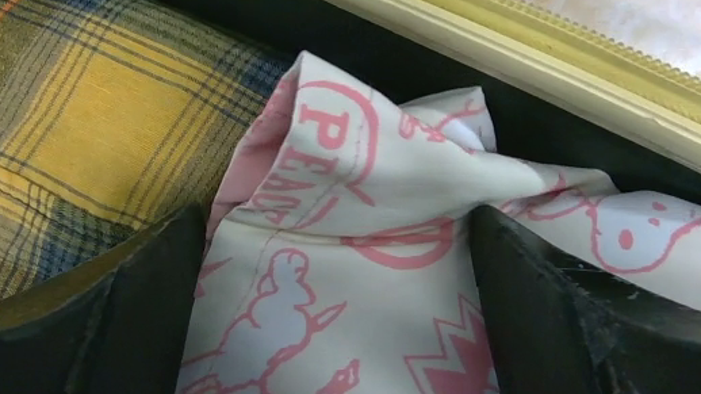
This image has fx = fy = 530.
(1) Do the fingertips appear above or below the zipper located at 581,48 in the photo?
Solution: below
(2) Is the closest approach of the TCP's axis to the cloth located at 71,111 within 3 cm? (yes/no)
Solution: no
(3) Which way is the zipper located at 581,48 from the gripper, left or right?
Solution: right
